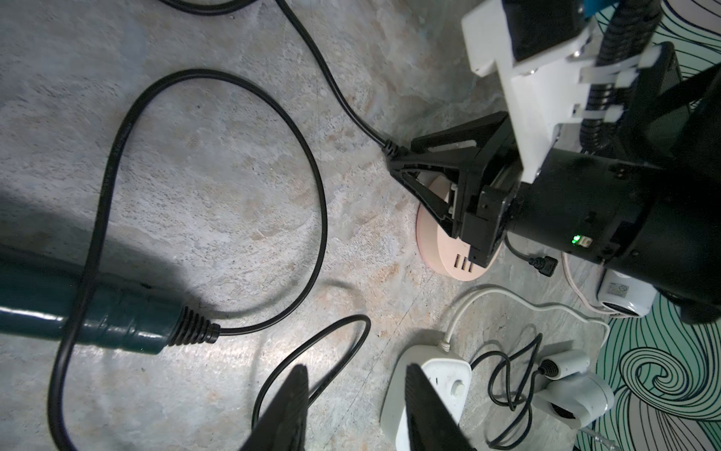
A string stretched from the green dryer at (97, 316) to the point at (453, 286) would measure 0.299m.
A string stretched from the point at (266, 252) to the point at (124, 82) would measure 0.122m.
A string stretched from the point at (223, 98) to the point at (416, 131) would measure 0.164m.
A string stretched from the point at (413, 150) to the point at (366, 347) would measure 0.181m.
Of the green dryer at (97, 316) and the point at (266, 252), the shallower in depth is the green dryer at (97, 316).
